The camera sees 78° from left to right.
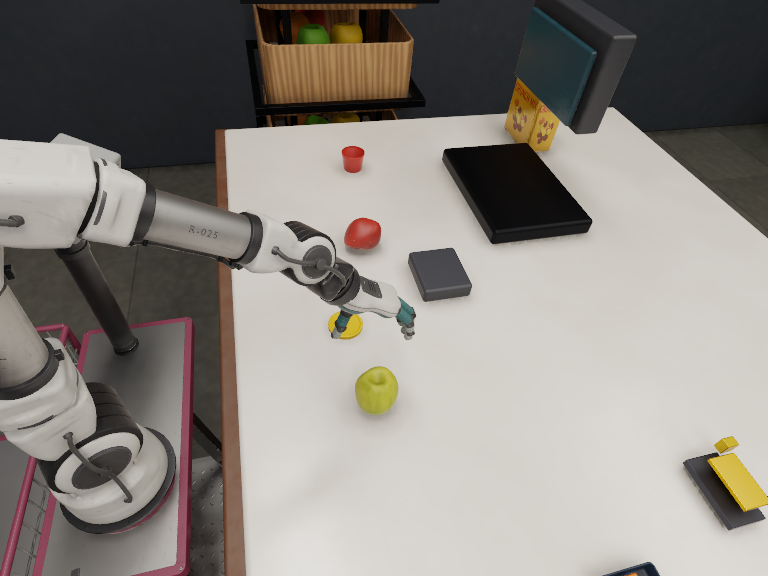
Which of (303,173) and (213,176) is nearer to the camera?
(303,173)

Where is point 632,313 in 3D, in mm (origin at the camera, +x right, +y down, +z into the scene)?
(595, 61, 1138)

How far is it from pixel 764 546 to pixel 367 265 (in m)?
0.923

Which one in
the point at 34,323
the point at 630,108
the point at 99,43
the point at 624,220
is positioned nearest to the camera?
the point at 624,220

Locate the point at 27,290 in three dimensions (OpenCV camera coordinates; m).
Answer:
(-1.637, 0.011, 2.180)

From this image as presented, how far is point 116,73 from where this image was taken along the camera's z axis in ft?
8.096

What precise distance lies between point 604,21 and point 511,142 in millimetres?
641

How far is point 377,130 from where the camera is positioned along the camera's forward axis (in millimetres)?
1647

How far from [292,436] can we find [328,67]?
54.32 inches

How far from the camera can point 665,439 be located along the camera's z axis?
36.09 inches

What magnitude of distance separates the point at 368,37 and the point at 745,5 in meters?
2.631

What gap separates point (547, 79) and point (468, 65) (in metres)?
1.942

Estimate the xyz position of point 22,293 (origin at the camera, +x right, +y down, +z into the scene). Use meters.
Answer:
(-1.649, 0.025, 2.166)

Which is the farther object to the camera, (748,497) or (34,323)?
(34,323)

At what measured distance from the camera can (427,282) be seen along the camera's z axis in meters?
1.105

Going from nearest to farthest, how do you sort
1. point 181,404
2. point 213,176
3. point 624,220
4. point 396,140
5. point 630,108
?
point 181,404, point 624,220, point 396,140, point 213,176, point 630,108

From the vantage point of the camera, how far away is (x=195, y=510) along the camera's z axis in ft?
4.758

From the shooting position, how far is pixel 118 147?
274.7 cm

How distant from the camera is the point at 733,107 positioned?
3682mm

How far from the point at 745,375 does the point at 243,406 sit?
106.4 cm

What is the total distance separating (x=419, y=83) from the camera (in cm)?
291.3

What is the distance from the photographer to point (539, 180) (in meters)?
1.413

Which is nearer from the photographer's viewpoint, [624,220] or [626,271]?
[626,271]
